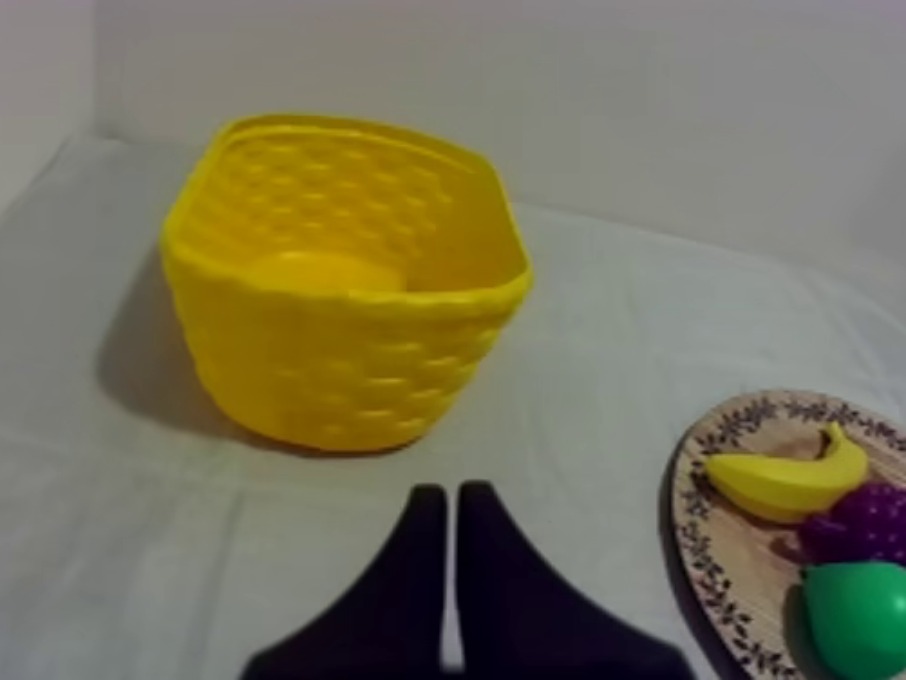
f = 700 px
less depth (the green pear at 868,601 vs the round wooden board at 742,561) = green pear
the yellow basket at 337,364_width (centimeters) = 17
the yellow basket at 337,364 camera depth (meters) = 0.33
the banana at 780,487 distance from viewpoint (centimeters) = 38
